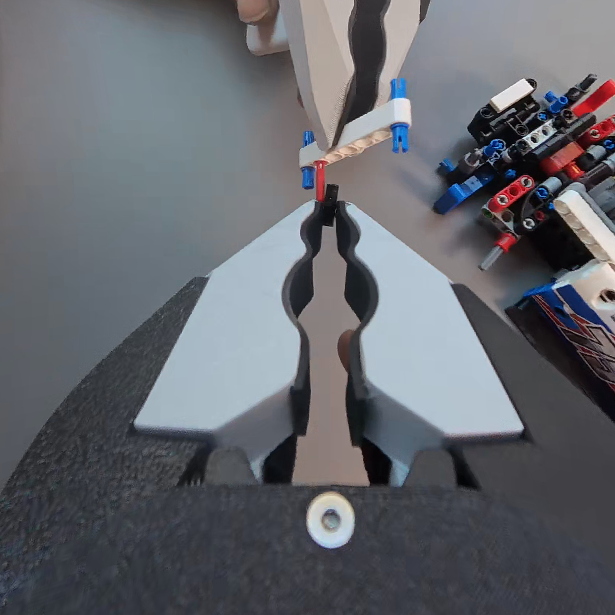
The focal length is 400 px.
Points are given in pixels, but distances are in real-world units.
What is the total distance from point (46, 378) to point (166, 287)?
0.203 feet

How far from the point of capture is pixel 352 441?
0.606 feet

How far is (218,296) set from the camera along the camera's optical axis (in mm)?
93

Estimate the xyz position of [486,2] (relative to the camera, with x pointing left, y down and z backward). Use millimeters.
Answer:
(-113, -193, -215)

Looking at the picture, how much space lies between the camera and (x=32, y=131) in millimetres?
202

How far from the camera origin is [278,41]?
0.14m

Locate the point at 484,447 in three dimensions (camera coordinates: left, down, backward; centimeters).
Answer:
(-2.8, 2.1, -6.4)

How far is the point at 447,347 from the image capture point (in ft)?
0.26

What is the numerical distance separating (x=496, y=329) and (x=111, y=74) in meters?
0.23

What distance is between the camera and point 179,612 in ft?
0.16

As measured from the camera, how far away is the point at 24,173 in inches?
7.86

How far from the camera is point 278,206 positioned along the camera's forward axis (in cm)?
20.1

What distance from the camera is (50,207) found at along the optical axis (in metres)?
0.20

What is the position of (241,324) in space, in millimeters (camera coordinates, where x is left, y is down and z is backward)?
(13, 2, -86)

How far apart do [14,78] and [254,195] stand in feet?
0.47
